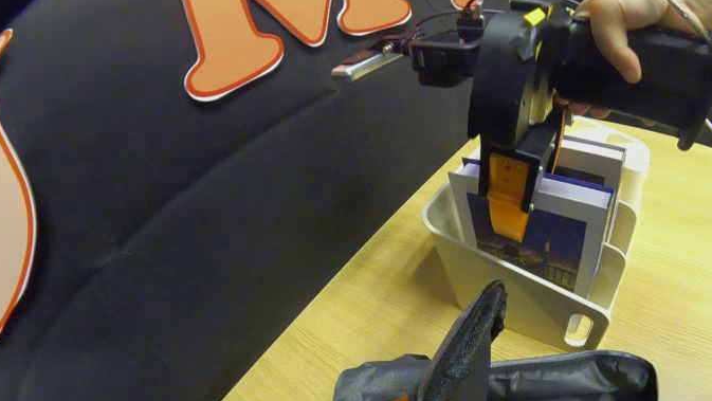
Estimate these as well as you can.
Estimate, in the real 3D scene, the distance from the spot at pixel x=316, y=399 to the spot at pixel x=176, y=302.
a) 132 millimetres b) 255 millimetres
b
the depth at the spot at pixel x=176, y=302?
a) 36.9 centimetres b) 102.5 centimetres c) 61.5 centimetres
a
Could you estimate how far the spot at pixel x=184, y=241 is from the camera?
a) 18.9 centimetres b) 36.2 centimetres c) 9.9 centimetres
b
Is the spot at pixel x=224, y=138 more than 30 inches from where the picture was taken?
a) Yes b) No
b
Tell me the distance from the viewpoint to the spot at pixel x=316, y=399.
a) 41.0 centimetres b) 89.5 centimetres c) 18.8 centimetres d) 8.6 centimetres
a
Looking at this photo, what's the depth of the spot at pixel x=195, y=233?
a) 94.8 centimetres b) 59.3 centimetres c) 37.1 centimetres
c
